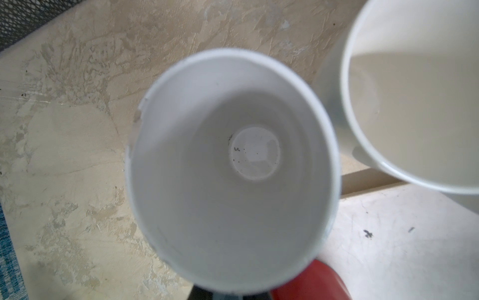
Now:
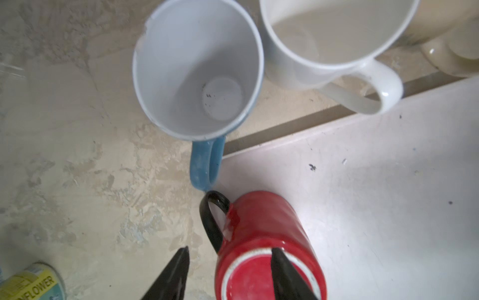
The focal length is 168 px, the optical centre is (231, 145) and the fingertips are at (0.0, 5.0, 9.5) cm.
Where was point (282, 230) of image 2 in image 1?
out of view
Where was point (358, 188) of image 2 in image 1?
[430, 264]
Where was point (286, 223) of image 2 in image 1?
out of view
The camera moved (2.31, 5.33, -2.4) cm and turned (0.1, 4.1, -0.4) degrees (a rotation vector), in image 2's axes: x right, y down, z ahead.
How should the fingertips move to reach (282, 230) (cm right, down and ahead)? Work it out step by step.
Match in image 1: out of view, so can't triangulate
Depth by eye ≈ 13.1 cm
Right of the camera ≈ 4.0 cm
Down from the camera ≈ 6.2 cm
From the fingertips = (right, down, depth) - fingertips = (4.0, 6.2, 13.1) - (0.0, 5.0, 9.5) = (4.0, 1.2, 3.6) cm
Between the fingers? no
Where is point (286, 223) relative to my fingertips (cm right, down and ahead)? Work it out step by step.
Match in image 1: out of view, so can't triangulate
Depth by eye ≈ 14.1 cm
Right of the camera ≈ 4.6 cm
Down from the camera ≈ 6.1 cm
From the fingertips = (right, down, depth) - fingertips = (4.6, 6.1, 14.1) - (0.0, 5.0, 9.5) = (4.6, 1.1, 4.6) cm
Between the fingers? no
